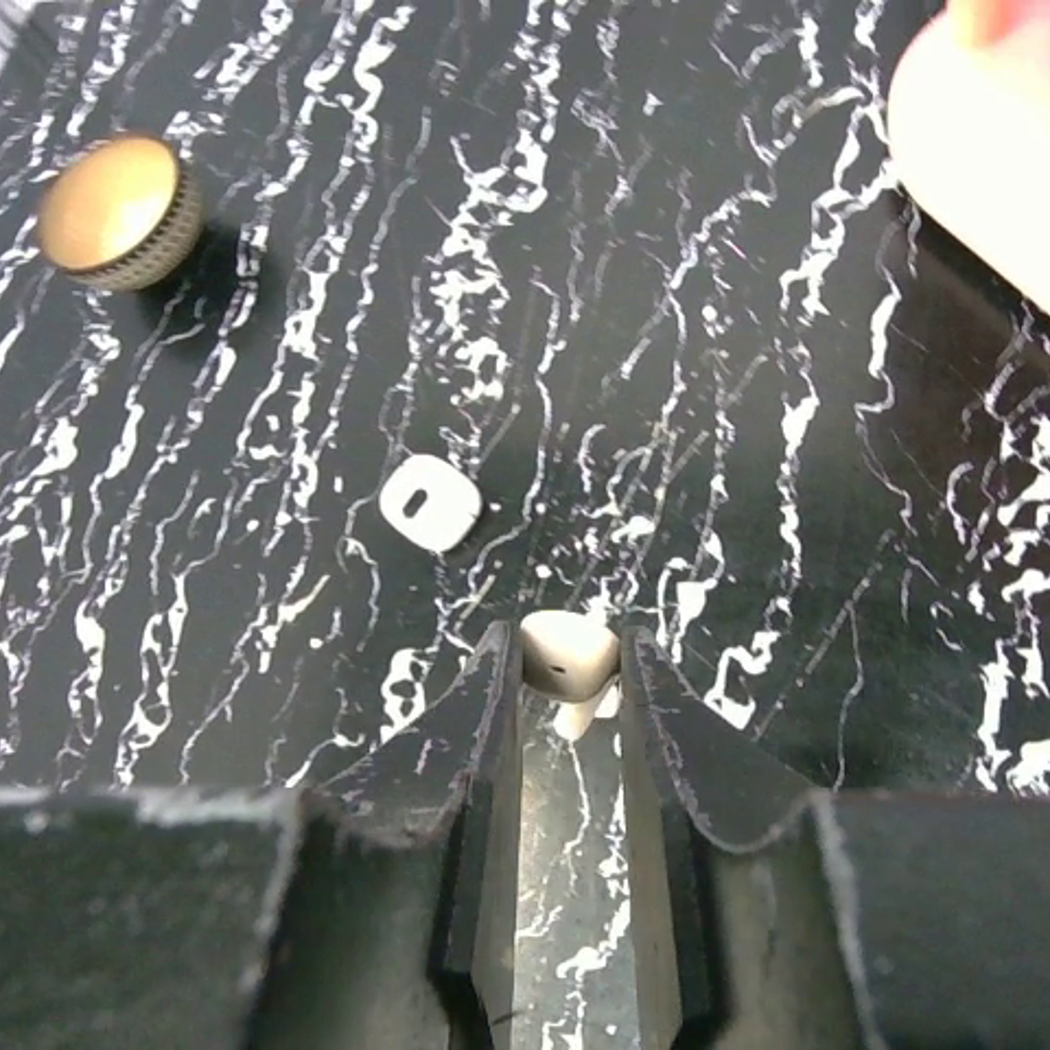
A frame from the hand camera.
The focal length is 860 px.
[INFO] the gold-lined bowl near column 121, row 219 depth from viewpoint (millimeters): 578
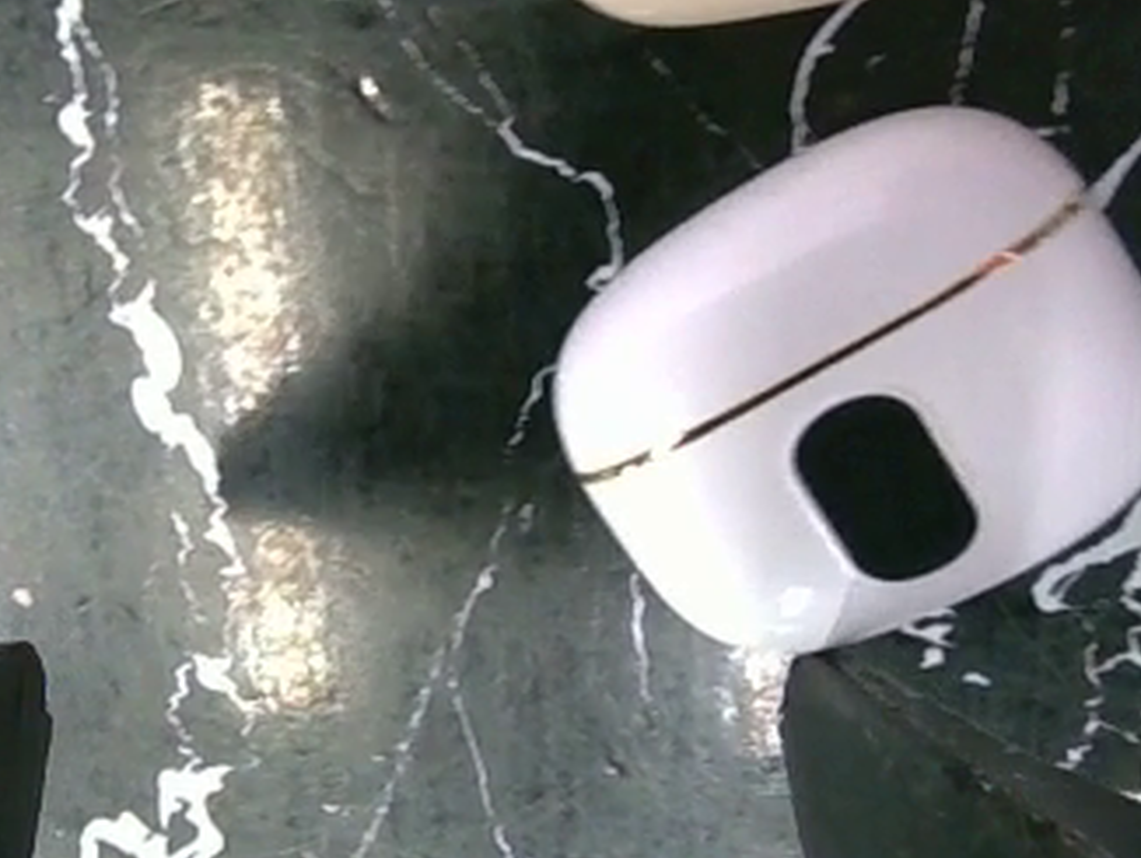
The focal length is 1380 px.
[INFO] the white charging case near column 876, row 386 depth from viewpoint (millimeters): 123
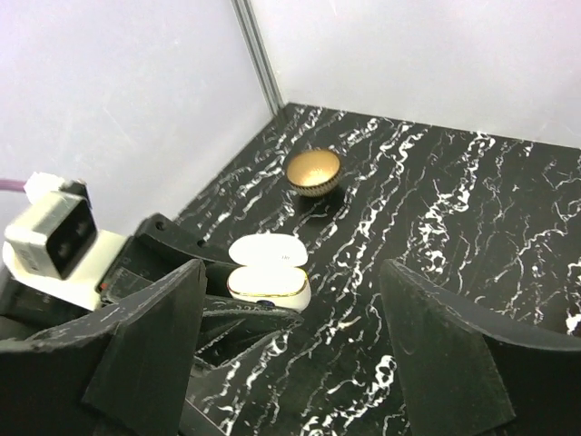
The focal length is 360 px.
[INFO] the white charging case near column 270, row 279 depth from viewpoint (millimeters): 226
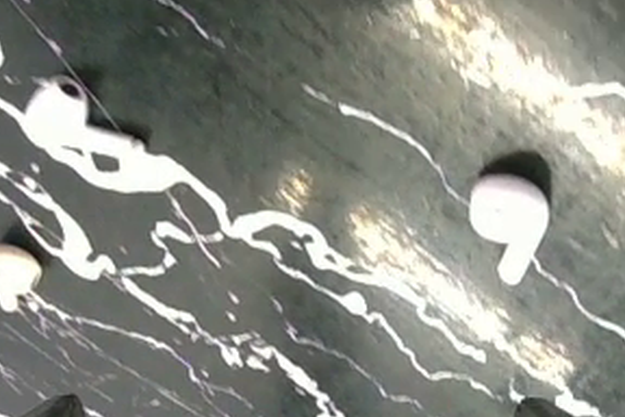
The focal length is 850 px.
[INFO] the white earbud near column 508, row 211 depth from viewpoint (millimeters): 200
